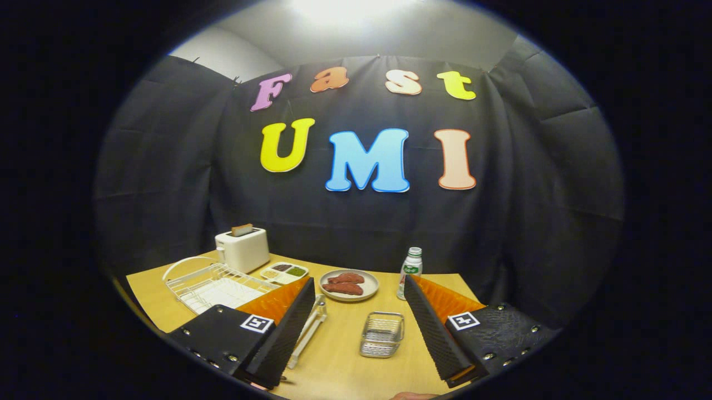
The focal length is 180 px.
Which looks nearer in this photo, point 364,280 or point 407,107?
point 364,280

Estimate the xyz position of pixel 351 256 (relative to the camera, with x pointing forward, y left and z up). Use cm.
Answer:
(74.8, 4.1, -23.9)

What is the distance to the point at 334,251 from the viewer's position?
2.499 ft

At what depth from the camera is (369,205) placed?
0.736 metres

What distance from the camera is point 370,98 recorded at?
71.9 cm

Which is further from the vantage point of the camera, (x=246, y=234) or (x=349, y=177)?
(x=349, y=177)

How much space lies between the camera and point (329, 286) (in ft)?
1.670

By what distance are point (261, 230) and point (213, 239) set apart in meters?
0.651

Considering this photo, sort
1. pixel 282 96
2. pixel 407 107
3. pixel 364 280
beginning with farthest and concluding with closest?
pixel 282 96, pixel 407 107, pixel 364 280

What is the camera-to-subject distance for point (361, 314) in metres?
0.393

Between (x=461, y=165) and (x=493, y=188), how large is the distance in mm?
190

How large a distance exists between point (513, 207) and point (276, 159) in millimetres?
1159

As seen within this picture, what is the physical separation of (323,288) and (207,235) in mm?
1036

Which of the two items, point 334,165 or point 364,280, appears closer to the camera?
point 364,280

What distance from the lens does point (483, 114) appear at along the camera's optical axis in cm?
62.6

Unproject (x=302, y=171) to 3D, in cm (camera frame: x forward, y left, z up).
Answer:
(78.2, 26.7, 18.4)

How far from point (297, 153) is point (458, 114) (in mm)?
788

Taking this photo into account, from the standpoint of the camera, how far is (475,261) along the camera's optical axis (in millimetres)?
663

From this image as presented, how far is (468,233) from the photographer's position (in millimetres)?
668

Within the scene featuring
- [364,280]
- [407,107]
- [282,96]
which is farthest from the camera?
[282,96]

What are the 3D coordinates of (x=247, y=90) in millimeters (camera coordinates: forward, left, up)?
(837, 811, 955)

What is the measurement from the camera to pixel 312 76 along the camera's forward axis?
76.2 centimetres

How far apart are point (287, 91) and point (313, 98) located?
0.711 ft
